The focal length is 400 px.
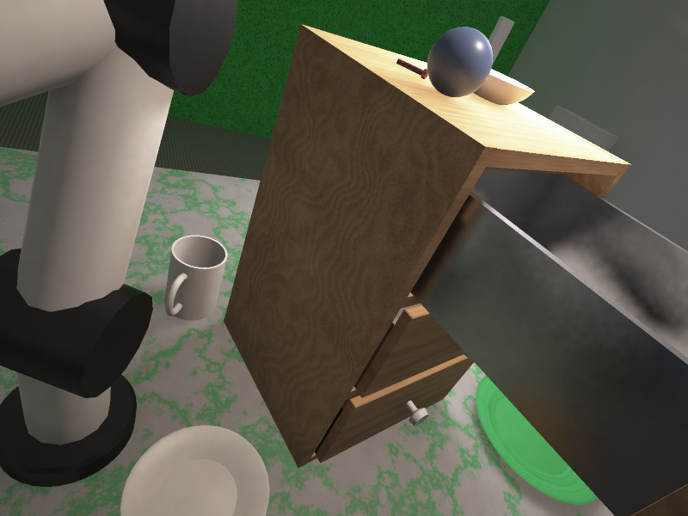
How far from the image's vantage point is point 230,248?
2.623 feet

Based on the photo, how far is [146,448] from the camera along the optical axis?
46.6 cm

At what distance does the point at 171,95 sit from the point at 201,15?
0.07 metres

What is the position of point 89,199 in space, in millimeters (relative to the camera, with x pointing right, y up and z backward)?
(-184, 43, -292)

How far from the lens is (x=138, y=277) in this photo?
0.66 metres

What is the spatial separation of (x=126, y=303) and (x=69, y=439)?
0.619 ft

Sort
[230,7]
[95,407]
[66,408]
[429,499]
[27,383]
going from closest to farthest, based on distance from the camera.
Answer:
[230,7] < [27,383] < [66,408] < [95,407] < [429,499]

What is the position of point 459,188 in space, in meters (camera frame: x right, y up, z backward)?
(0.081, 0.049, -0.284)

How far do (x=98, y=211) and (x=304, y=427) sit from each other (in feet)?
1.09

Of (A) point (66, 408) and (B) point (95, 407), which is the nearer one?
(A) point (66, 408)

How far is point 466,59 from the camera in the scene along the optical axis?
1.098 ft

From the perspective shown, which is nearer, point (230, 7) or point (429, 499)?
point (230, 7)

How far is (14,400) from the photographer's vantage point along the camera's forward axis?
42.5cm

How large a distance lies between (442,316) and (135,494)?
0.36 meters

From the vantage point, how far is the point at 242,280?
580mm

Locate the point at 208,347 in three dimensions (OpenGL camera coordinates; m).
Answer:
(-0.203, -0.133, -0.603)

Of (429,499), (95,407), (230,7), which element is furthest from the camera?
(429,499)

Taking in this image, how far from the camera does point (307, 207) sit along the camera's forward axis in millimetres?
432

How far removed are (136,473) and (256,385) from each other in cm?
18.5

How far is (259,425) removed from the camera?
1.756 feet

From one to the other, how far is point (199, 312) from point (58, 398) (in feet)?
0.87

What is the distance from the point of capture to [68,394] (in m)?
0.37

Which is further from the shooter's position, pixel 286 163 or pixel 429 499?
pixel 429 499
